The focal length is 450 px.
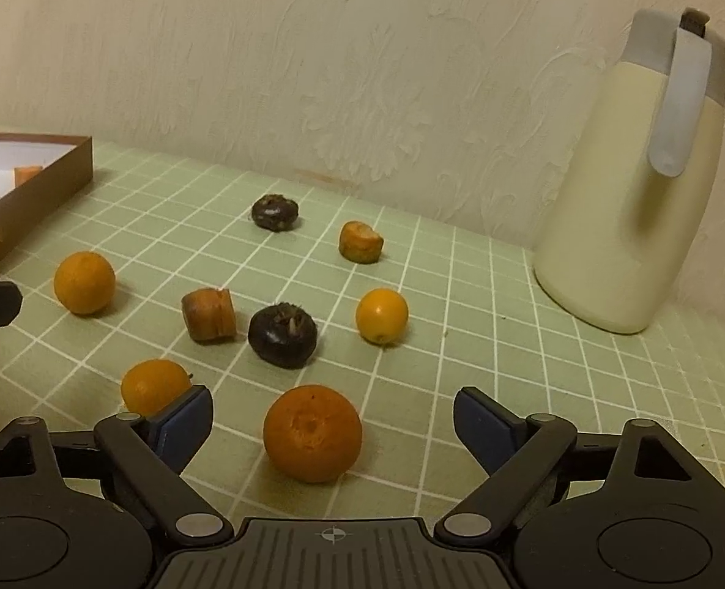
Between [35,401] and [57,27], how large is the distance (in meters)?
0.556

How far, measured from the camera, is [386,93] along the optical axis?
1.434ft

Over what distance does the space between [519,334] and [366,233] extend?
5.60 inches

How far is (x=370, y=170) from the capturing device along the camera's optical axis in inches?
19.03

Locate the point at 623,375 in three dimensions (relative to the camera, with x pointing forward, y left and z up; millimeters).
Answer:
(311, -203, -63)

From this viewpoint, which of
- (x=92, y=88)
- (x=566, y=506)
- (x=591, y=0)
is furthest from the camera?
(x=92, y=88)

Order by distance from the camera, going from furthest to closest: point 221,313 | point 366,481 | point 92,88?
point 92,88, point 221,313, point 366,481

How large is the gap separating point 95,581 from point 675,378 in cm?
41.1

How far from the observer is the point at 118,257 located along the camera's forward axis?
0.996 ft

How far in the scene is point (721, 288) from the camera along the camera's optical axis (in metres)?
0.445

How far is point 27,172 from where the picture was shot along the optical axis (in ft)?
1.100

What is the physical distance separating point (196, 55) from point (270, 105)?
111 millimetres

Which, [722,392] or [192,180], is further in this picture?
[192,180]

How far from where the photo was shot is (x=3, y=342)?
208mm

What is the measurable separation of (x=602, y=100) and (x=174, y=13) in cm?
46.0

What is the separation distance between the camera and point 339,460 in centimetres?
18.2

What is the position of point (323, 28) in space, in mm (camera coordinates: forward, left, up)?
(412, 36, 272)

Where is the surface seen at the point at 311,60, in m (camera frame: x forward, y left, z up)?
(0.433, 0.051, 0.244)

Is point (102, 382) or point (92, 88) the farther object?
point (92, 88)

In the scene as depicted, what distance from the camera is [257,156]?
0.498 metres

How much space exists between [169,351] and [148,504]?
19.7 centimetres

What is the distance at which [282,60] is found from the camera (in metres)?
0.438

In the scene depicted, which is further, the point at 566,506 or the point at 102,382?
the point at 102,382
